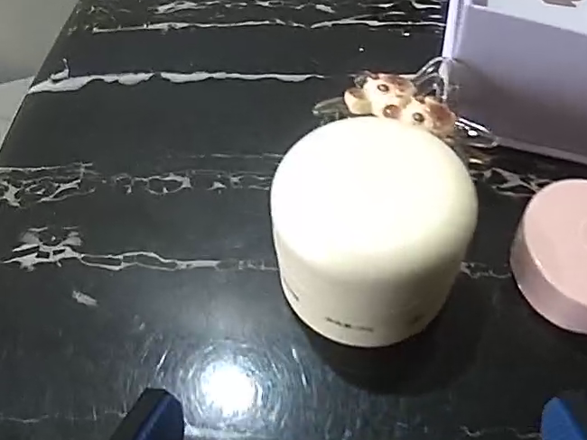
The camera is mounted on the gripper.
Picture-wise, does getting the cream jar to the beaded trinket require moving it down or up? Answer: up
Is the cream jar under 30 millimeters wide? Answer: nope
what sideways direction should the beaded trinket move in to be centred in the image horizontally? Answer: left
